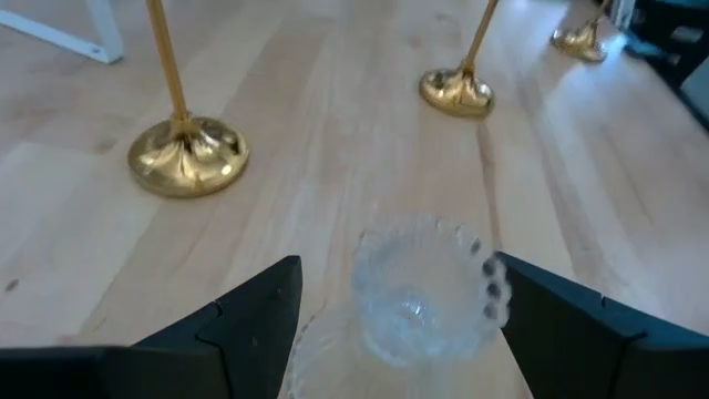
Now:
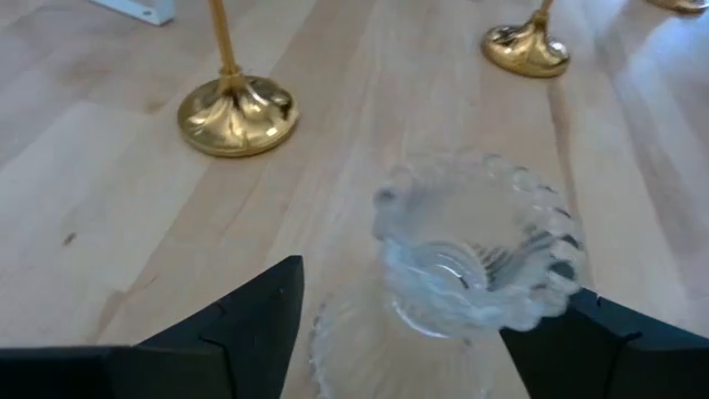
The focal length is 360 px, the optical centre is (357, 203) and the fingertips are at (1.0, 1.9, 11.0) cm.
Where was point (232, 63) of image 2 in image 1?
[183, 109]
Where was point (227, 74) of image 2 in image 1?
[179, 119]
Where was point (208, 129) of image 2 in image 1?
[159, 170]
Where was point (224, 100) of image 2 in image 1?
[175, 144]
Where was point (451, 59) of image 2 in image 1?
[392, 98]
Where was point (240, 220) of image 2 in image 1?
[192, 258]
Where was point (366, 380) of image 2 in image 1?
out of view
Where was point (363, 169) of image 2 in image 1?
[311, 204]
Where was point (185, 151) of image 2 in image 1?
[135, 192]
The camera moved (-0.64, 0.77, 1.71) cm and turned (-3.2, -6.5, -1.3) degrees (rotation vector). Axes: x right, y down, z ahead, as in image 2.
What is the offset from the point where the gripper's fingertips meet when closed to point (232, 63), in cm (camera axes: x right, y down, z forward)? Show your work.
Match in image 1: (183, 109)
Lens distortion: small
With the camera's turn undone = (183, 109) rotated by (3.2, 6.5, 1.3) degrees = (231, 89)
Disparity in y = 89 - 63 = 26 px
Pixels from centre = 89 - 203 = -114 px
Depth = (focal length × move down - pixels from centre × move ahead) / disparity = (360 × 0.77 - (-114) × 1.71) / 26 = (277.2 - (-194.94)) / 26 = 472.14 / 26 = 18.2 cm
Right of the camera = (x - centre x) × depth / focal length = (232 - 357) × 18.2 / 360 = -6.3 cm
Down from the camera = (y - centre y) × depth / focal length = (63 - 203) × 18.2 / 360 = -7.1 cm
From the fingertips = (right, down, depth) - fingertips = (-6.3, -7.1, 18.2) - (1.0, 1.9, 11.0) = (-7.3, -9.0, 7.2) cm
Between the fingers? no
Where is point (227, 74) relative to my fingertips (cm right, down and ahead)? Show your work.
Match in image 1: (179, 119)
Lens distortion: small
With the camera's turn undone = (179, 119) rotated by (3.2, 6.5, 1.3) degrees = (227, 99)
Disparity in y = 99 - 74 = 25 px
Pixels from centre = 99 - 203 = -104 px
Depth = (focal length × move down - pixels from centre × move ahead) / disparity = (360 × 0.77 - (-104) × 1.71) / 25 = (277.2 - (-177.84)) / 25 = 455.04 / 25 = 18.2 cm
Right of the camera = (x - centre x) × depth / focal length = (227 - 357) × 18.2 / 360 = -6.6 cm
Down from the camera = (y - centre y) × depth / focal length = (74 - 203) × 18.2 / 360 = -6.5 cm
From the fingertips = (right, down, depth) - fingertips = (-6.6, -6.5, 18.2) - (1.0, 1.9, 11.0) = (-7.6, -8.4, 7.2) cm
Between the fingers? no
